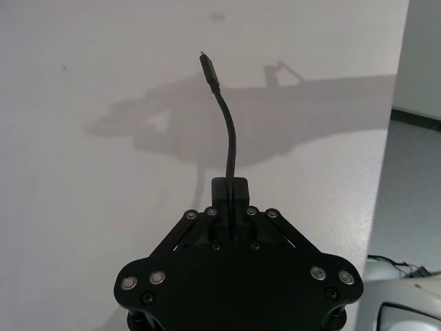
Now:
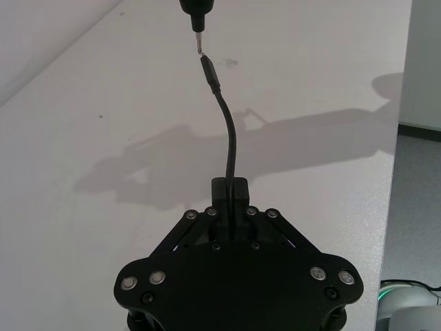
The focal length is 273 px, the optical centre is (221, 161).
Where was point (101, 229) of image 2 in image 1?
[48, 183]
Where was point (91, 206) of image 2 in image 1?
[37, 157]
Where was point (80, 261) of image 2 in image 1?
[19, 218]
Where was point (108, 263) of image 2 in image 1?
[53, 221]
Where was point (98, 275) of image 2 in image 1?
[40, 234]
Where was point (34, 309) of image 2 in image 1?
out of view
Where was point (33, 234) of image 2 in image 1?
out of view
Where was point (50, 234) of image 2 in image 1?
out of view
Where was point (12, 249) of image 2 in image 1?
out of view
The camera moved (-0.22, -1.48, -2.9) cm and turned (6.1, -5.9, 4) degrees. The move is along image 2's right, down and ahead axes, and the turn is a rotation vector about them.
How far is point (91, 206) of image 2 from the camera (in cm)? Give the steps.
Same point in image 1: (37, 157)
Lens distortion: small
Without the rotation = (37, 157) rotated by (-6.1, 5.9, -4) degrees = (75, 197)
Shift in x = 75 − 91 = -16 px
Pixels from centre = 75 − 221 = -146 px
Depth = (focal length × move right − pixels from centre × move ahead) / shift = (273 × (-0.22) − (-146) × (-2.9)) / (-16) = (-60.06 − 423.4) / (-16) = -483.46 / (-16) = 30.2 cm
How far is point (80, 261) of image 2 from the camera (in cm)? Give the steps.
Same point in image 1: (19, 218)
Lens distortion: small
Without the rotation = (19, 218) rotated by (-6.1, 5.9, -4) degrees = (60, 257)
Shift in x = 60 − 80 = -20 px
Pixels from centre = 60 − 221 = -161 px
Depth = (focal length × move right − pixels from centre × move ahead) / shift = (273 × (-0.22) − (-161) × (-2.9)) / (-20) = (-60.06 − 466.9) / (-20) = -526.96 / (-20) = 26.3 cm
